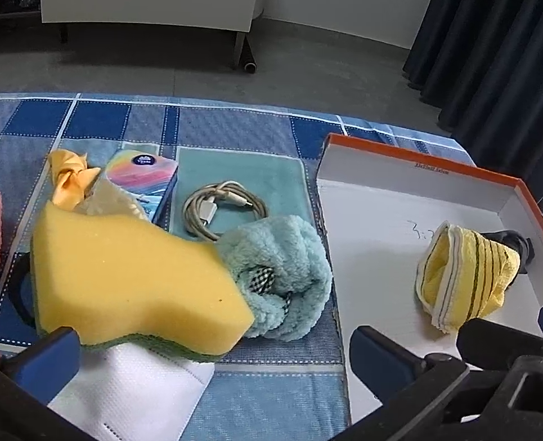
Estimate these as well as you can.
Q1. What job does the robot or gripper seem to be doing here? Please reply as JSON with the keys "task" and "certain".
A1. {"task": "sorting or moving soft household items between a table and a box", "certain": false}

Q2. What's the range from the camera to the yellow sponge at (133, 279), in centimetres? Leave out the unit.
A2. 16.9

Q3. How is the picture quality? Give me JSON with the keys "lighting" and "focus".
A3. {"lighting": "even indoor light", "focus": "mostly clear"}

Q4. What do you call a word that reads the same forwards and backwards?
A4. A palindrome

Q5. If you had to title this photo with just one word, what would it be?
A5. Tidying

